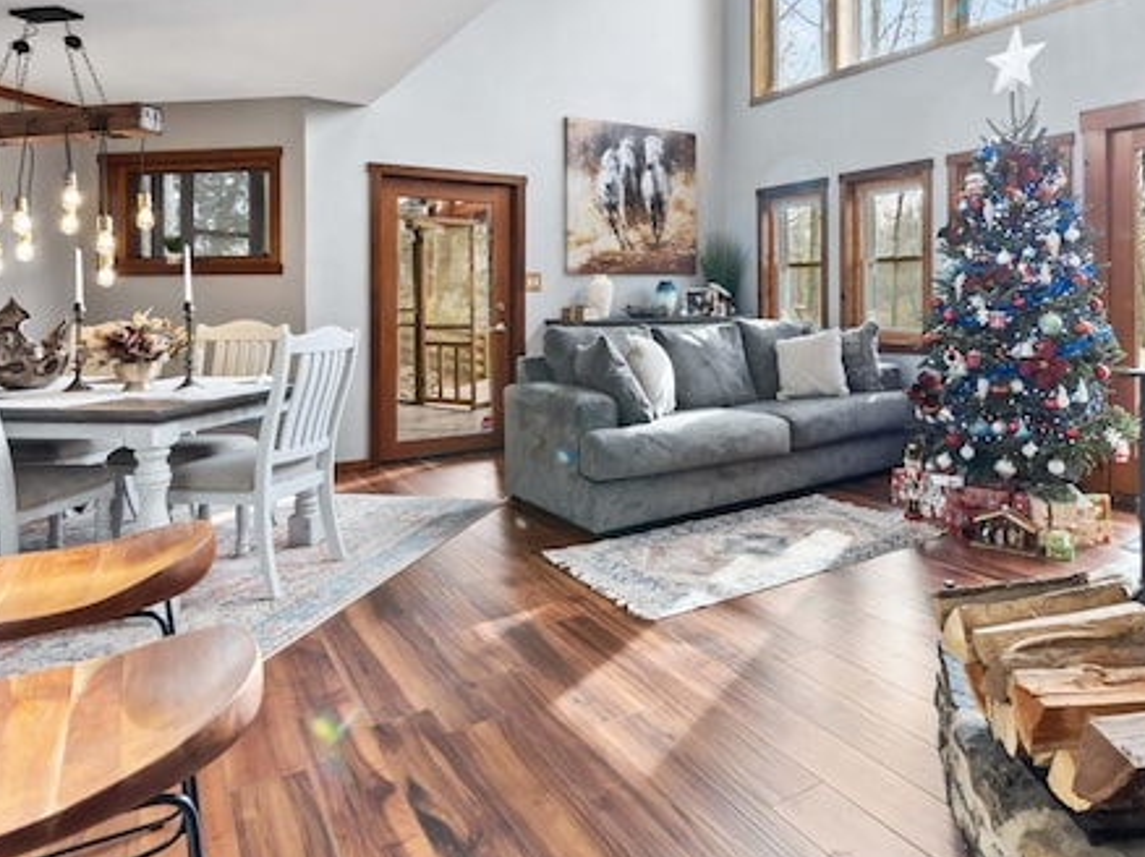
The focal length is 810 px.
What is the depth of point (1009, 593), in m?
1.814
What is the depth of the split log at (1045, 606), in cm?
171.5
